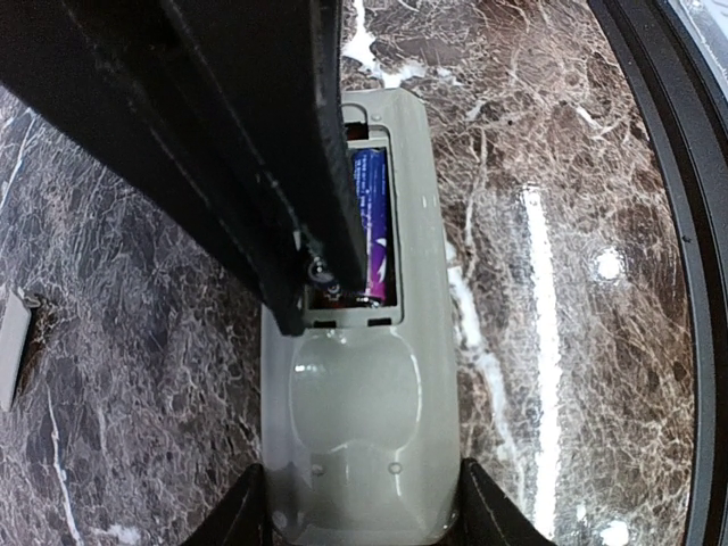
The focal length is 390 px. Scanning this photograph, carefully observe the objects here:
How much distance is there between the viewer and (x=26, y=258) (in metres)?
0.149

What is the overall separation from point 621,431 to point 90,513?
0.623 feet

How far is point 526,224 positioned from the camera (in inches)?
4.41

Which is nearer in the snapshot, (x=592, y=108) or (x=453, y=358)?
(x=453, y=358)

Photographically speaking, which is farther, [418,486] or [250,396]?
[250,396]

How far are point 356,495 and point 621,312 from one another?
0.092 metres

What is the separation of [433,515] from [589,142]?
12.7cm

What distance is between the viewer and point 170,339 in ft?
0.401

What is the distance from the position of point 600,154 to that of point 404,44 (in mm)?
88

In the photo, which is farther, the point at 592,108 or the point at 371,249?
the point at 592,108

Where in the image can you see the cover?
(9,347)

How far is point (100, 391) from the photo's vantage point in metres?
0.122

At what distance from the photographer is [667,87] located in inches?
4.54

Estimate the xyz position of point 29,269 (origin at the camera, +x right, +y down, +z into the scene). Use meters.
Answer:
(-0.162, -0.003, 0.147)

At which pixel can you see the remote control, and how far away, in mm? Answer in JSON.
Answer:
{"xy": [364, 432], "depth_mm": 83}

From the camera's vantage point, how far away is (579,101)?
4.74 inches

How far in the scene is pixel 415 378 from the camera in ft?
0.284

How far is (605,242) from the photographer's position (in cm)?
10.6

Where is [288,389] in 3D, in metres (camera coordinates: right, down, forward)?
(-0.016, 0.027, 0.089)
